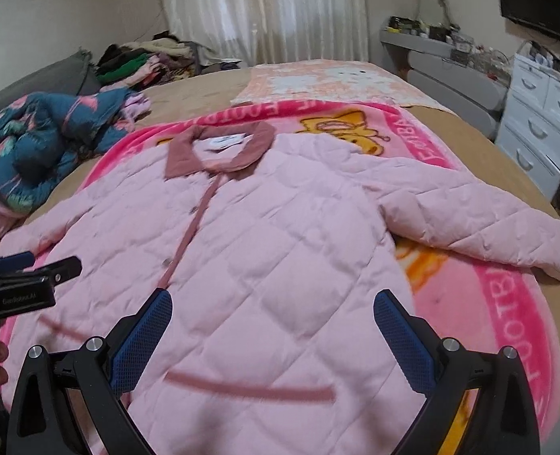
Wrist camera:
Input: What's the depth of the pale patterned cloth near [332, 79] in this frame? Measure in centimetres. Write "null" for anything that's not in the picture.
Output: 91.8 cm.
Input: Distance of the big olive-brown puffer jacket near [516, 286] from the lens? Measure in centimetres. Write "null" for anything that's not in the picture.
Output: null
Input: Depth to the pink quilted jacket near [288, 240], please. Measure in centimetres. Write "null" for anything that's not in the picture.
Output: 25.2 cm.
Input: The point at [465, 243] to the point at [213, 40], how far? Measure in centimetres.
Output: 282.1 cm.
